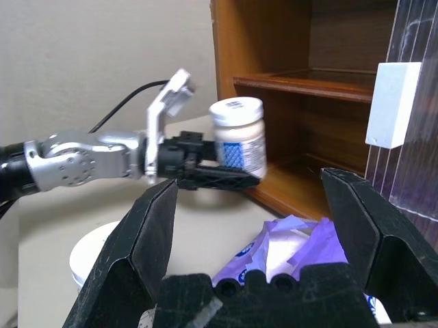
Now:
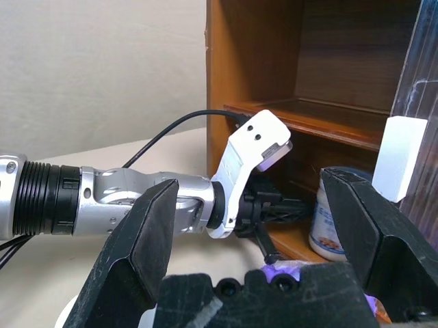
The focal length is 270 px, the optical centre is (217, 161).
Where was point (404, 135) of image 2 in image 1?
[395, 80]
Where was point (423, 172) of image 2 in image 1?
[420, 118]
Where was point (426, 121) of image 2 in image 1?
[419, 63]
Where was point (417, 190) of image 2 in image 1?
[415, 138]
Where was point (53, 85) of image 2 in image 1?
[84, 78]
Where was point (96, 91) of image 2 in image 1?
[124, 81]
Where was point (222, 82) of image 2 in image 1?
[229, 54]
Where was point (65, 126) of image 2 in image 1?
[97, 116]
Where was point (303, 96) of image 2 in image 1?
[317, 66]
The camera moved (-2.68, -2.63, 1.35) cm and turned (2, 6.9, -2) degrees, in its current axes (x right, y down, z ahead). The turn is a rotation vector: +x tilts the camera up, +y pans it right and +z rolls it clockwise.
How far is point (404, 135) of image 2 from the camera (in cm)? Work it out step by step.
Match in image 1: (395, 80)
Lens distortion: small
Without the rotation = (395, 80) rotated by (-2, -6.9, 2) degrees = (353, 100)
Shift in x = 353 − 404 = -51 px
Pixels from centre = 353 − 217 = 136 px
Depth = (focal length × move right − pixels from centre × move ahead) / shift = (270 × (-2.68) − 136 × 1.35) / (-51) = (-723.6 − 183.6) / (-51) = -907.2 / (-51) = 17.8 cm
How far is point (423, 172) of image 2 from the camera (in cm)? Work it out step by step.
Match in image 1: (420, 118)
Lens distortion: small
Without the rotation = (420, 118) rotated by (-2, -6.9, 2) degrees = (373, 137)
Shift in x = 373 − 423 = -50 px
Pixels from centre = 373 − 217 = 156 px
Depth = (focal length × move right − pixels from centre × move ahead) / shift = (270 × (-2.68) − 156 × 1.35) / (-50) = (-723.6 − 210.6) / (-50) = -934.2 / (-50) = 18.7 cm
